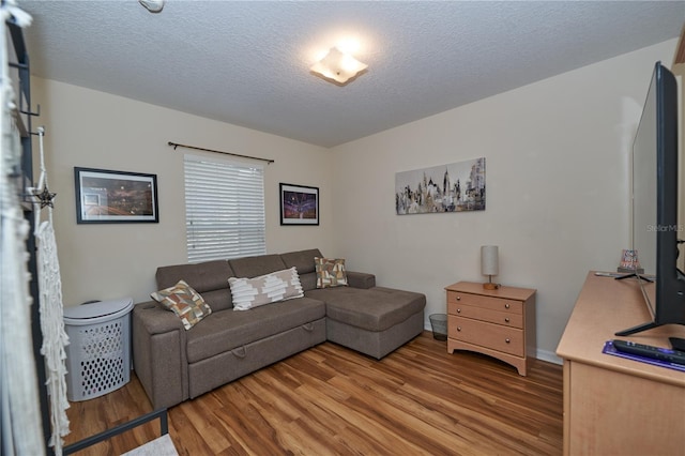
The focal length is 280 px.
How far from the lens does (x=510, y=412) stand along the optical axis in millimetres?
1843

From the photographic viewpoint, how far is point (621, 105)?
212 cm

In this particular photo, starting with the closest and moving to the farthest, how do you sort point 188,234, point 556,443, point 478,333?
point 556,443, point 478,333, point 188,234

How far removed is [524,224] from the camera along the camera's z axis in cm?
257

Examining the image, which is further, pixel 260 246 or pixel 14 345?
pixel 260 246

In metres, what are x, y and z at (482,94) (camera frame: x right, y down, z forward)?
(1.31, -1.25, 2.67)

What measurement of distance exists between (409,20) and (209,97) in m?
1.86

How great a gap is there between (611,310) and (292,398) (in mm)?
1956

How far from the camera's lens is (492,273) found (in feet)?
8.48

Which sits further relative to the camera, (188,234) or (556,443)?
(188,234)

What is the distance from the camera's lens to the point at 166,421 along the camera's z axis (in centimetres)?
159

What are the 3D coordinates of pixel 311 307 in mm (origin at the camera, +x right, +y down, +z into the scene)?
(-305, 798, 2842)

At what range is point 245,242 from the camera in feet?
11.3

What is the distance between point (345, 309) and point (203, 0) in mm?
2499

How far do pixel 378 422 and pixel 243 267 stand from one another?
6.61ft

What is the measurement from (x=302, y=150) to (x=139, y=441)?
340 cm

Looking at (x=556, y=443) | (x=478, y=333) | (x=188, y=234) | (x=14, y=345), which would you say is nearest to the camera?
(x=14, y=345)

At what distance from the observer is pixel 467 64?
7.04ft

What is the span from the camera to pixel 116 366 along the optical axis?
2211 millimetres

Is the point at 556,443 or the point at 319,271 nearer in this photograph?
the point at 556,443

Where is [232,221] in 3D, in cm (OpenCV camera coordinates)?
(-129, -8, 334)

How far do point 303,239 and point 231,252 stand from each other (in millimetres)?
1038

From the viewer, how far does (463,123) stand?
291 cm
